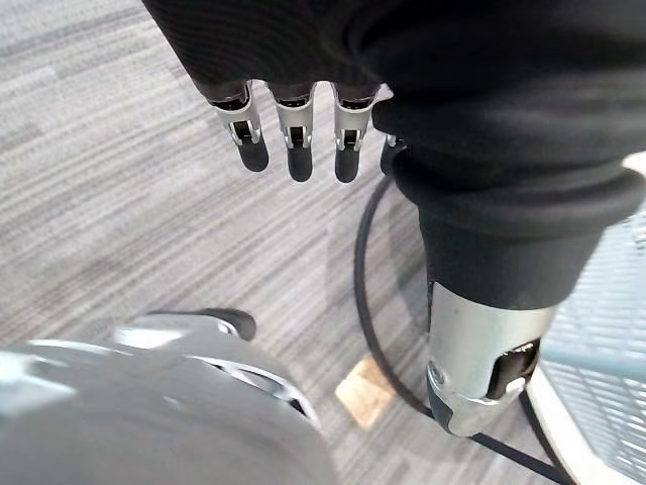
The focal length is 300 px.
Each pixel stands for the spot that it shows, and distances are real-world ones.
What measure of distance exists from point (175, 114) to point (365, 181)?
36.1 centimetres

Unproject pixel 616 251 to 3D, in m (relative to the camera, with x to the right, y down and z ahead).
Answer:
(0.337, -0.001, 0.358)

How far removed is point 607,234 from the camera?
1.248ft

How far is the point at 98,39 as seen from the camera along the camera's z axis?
1.517 ft

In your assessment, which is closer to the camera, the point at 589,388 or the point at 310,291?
the point at 589,388

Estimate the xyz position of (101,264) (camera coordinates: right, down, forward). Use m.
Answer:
(-0.336, 0.017, 0.442)

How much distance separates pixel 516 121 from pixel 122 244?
533 mm

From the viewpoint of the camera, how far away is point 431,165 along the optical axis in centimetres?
6.4

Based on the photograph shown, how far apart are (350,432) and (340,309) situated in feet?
0.749

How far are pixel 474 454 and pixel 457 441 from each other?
0.061 meters

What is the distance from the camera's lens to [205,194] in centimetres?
50.6

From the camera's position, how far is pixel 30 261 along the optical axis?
1.346 feet

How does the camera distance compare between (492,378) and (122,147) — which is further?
(122,147)

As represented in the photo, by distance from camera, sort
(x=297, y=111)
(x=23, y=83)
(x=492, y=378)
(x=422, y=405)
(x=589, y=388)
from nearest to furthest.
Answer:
(x=492, y=378) → (x=297, y=111) → (x=589, y=388) → (x=23, y=83) → (x=422, y=405)

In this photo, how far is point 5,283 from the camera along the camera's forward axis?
0.397m

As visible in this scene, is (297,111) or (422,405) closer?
(297,111)

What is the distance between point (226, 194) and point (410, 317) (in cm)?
43.6

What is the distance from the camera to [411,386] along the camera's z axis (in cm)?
62.4

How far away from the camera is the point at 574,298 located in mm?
338

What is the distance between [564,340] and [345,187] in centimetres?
42.4

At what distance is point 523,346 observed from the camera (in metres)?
0.076

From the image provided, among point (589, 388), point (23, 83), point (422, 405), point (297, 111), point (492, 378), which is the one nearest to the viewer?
point (492, 378)

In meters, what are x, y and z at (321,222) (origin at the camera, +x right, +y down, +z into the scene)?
(-0.020, -0.057, 0.581)
